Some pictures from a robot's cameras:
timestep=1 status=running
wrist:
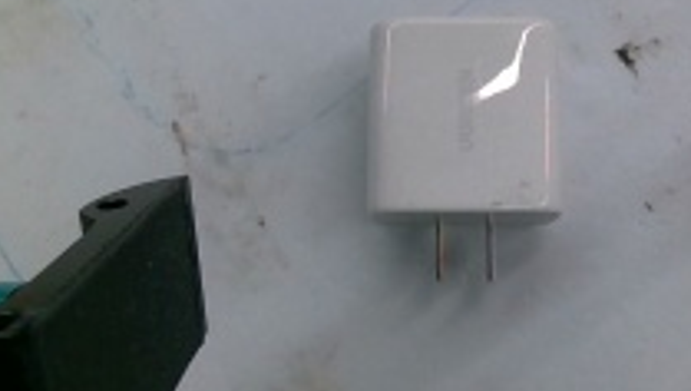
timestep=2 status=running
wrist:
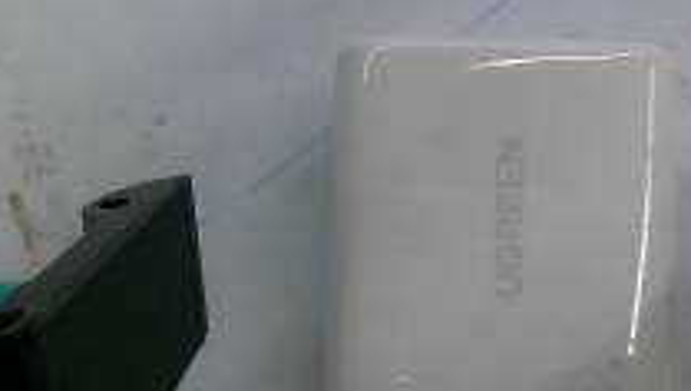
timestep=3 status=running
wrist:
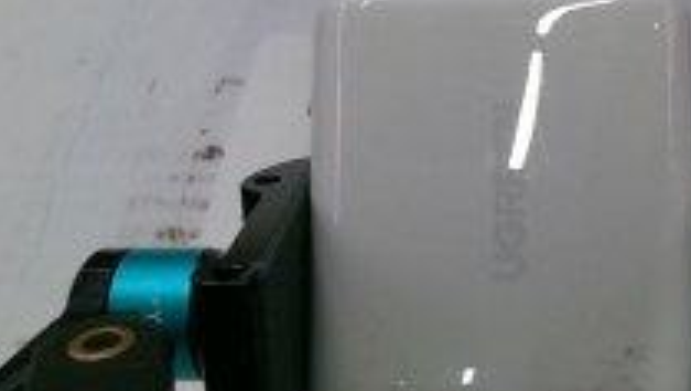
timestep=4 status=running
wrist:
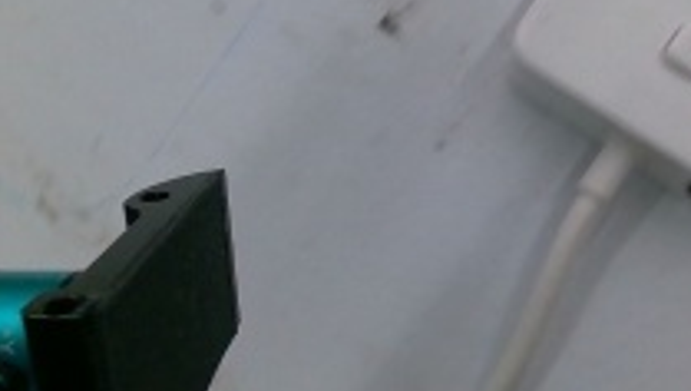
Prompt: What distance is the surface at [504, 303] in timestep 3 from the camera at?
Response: 78mm

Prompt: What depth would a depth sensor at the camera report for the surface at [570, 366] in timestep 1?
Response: 183mm

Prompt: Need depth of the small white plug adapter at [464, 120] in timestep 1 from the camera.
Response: 171mm

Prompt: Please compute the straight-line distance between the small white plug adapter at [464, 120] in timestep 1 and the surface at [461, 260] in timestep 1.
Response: 41mm

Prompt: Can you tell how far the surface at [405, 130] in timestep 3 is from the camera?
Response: 79mm

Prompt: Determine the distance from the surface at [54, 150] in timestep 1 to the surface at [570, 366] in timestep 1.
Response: 154mm

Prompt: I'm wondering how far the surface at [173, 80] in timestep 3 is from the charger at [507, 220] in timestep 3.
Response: 257mm

